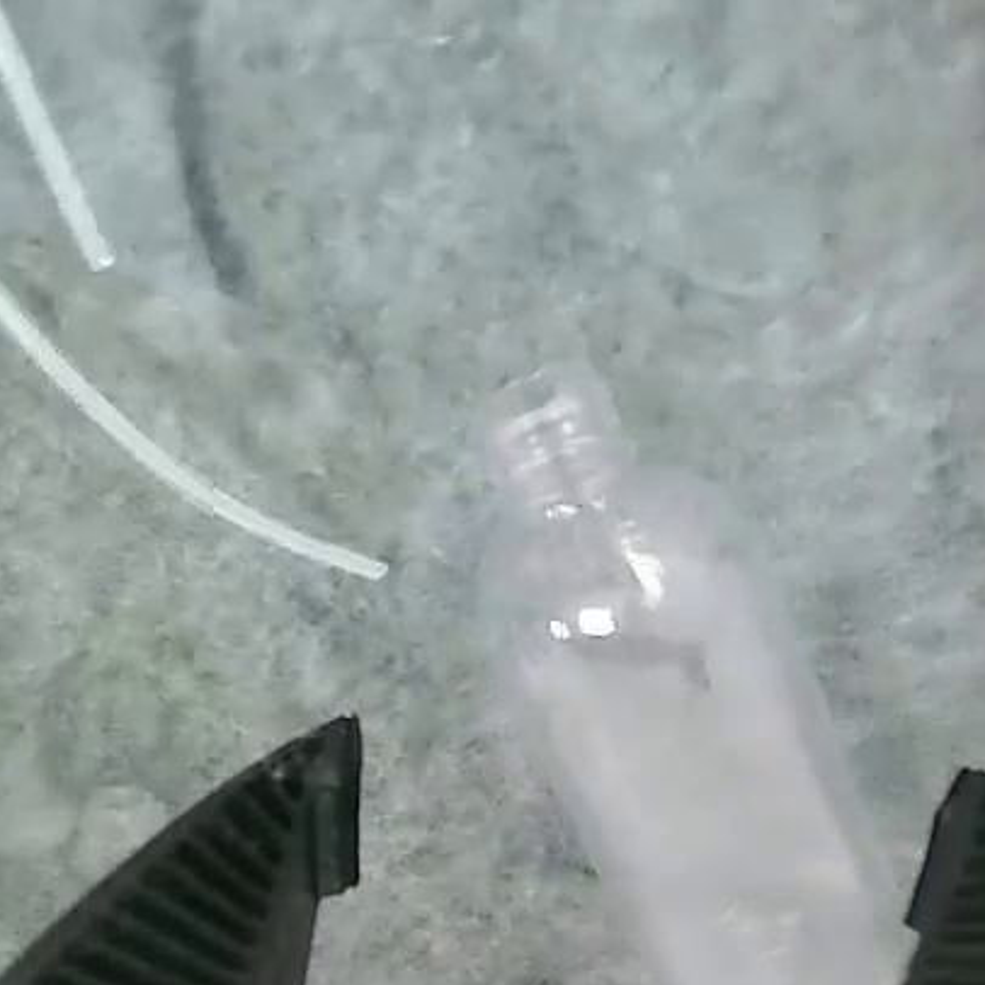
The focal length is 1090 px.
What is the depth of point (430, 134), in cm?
15.2
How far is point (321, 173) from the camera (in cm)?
15.5
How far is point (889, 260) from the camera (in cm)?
15.8
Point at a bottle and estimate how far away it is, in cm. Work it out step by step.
Position in the image: (665, 685)
Edge pixels: (556, 786), (812, 670)
Size in the image = √((812 - 556)² + (786 - 670)²) = 281 px
True size ≈ 4.8 cm
Depth = focal length × true size / size in the image = 1090 × 4.8 / 281 = 18.6 cm
